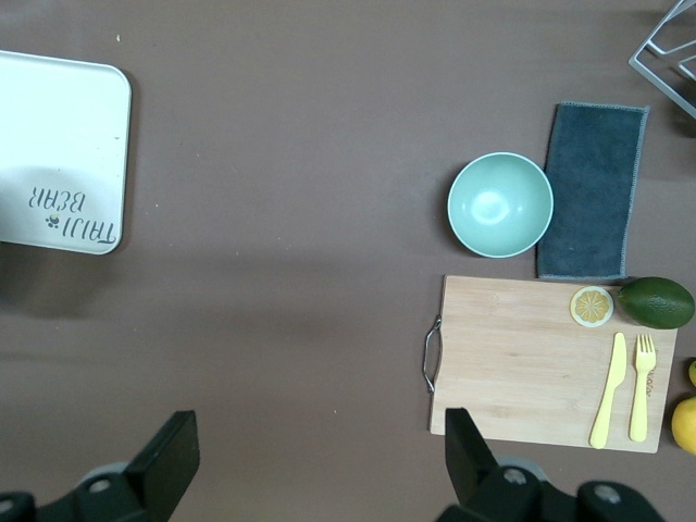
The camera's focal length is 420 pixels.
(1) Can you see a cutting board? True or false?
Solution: true
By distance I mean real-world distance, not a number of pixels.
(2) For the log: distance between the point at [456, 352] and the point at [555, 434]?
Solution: 19.1 centimetres
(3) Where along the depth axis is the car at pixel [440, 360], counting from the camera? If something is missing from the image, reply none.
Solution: none
